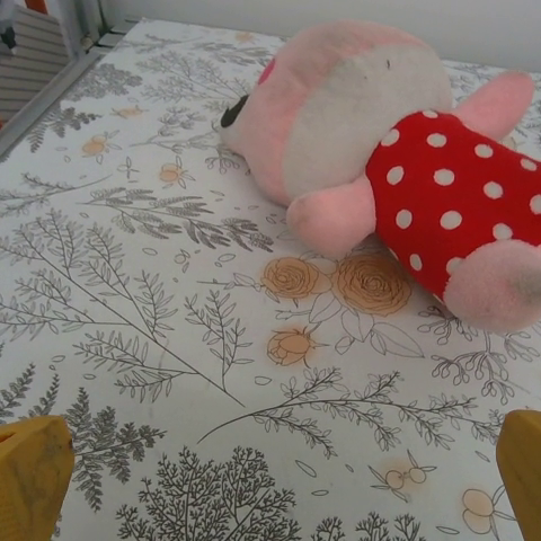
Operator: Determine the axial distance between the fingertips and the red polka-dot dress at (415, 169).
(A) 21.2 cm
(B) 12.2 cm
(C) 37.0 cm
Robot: (B) 12.2 cm
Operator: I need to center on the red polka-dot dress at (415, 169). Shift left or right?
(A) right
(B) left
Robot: (A) right
